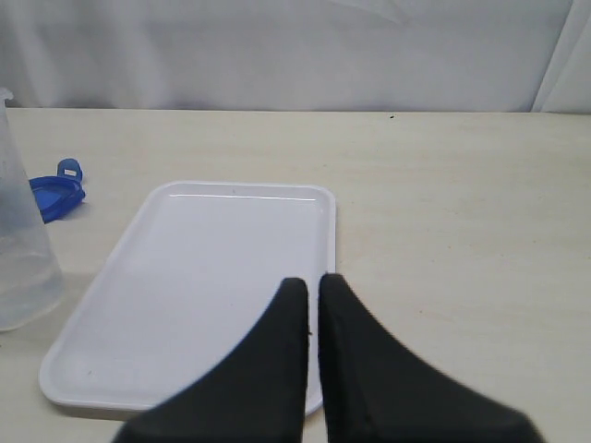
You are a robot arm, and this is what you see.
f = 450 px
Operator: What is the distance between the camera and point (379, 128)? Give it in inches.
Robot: 25.7 inches.
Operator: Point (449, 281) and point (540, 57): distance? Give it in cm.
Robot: 40.5 centimeters.
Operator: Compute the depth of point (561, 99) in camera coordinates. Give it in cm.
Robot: 65.6 centimeters.
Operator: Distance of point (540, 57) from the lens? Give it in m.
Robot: 0.624 meters.
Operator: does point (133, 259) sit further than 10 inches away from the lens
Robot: Yes.
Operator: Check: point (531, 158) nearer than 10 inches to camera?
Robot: No.
